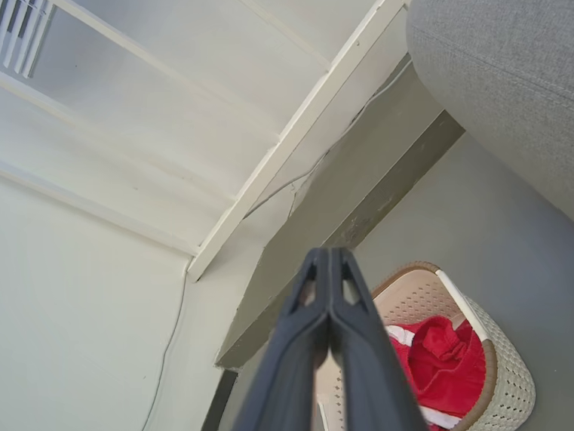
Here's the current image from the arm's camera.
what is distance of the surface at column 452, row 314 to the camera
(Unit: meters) approximately 0.489 m
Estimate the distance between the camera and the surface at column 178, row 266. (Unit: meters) approximately 1.038 m
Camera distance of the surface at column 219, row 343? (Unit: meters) approximately 1.072 m
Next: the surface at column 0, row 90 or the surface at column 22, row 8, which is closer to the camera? the surface at column 22, row 8
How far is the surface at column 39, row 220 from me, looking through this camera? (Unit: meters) approximately 0.903 m
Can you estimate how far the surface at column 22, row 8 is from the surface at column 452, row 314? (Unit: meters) approximately 0.952 m
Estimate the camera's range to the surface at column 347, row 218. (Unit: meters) approximately 0.823 m
